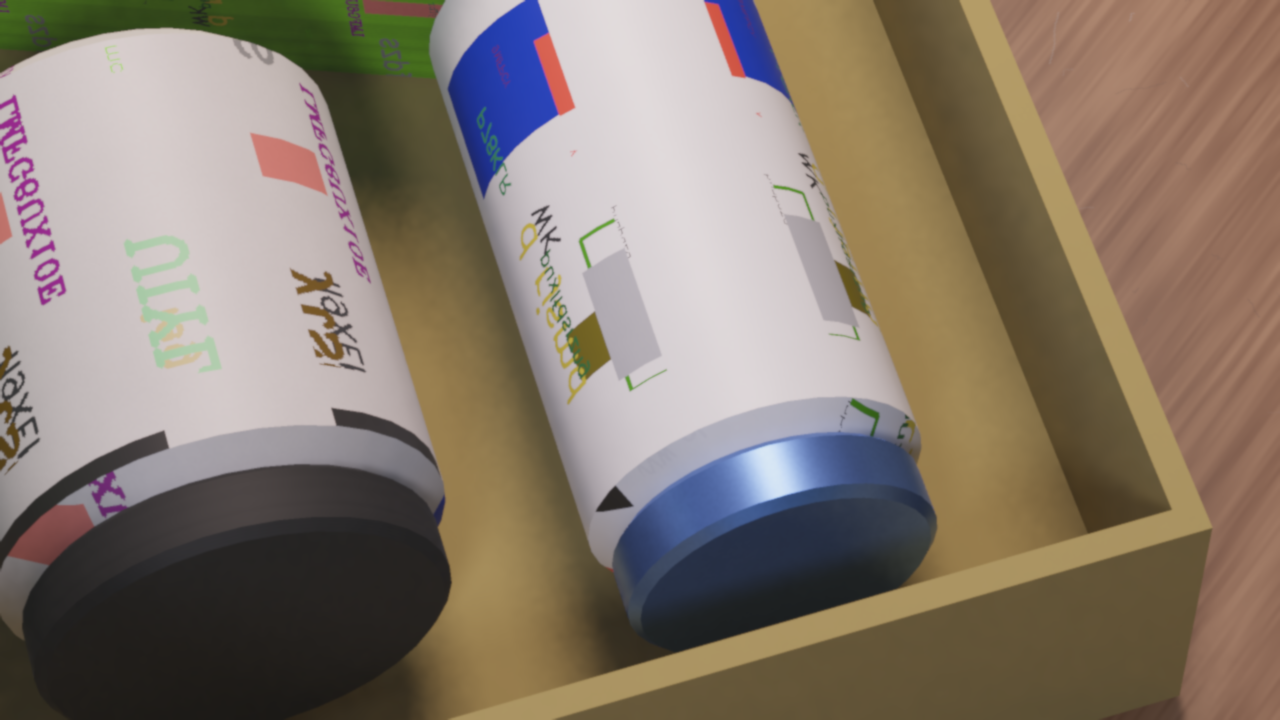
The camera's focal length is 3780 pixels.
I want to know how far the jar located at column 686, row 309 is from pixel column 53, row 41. They're about 7.5 in apart.
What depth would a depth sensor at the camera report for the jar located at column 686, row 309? Somewhere near 28.8 in.
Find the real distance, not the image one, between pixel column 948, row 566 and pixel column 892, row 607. The distance is about 3.4 in.
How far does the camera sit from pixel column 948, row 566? 30.7 in.
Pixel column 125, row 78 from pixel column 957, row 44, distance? Around 6.7 in, point to point.
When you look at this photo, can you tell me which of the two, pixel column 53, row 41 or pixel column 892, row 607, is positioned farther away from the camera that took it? Looks like pixel column 53, row 41.
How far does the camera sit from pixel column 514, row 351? It's about 31.8 in away.
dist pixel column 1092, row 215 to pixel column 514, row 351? It comes to 5.1 in.
